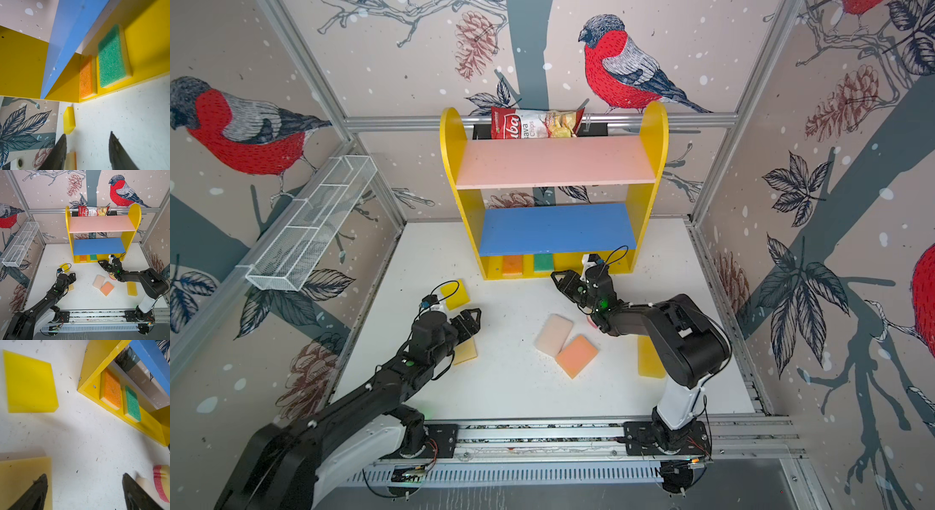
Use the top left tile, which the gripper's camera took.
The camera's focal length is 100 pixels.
Where is the blue board at x=70, y=36 left-right relative to the gripper fingers, and how far?
left by 1.4 centimetres
Along the approach direction, how far is the blue board at x=70, y=36 past the fingertips?
a: 5.5 centimetres
b: 9.4 centimetres
c: 3.2 centimetres
c: 3.2 centimetres
To aim straight at the blue board at x=70, y=36, how far up or down in the gripper's own frame should the gripper travel?
a: up by 8.4 centimetres
b: down by 8.4 centimetres
a: up by 8.4 centimetres
